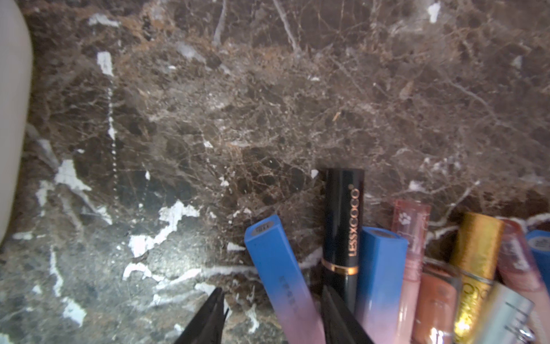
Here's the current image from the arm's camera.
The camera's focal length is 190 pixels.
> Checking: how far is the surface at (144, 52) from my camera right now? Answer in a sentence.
Its depth is about 0.10 m.
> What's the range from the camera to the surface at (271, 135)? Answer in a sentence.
The camera is 0.11 m from the surface at (271, 135).
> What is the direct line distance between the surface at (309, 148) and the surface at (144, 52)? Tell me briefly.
About 0.10 m apart.
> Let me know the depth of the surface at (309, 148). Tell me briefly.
Maybe 0.11 m.
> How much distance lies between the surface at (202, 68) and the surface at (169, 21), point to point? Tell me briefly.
0.03 m or so.
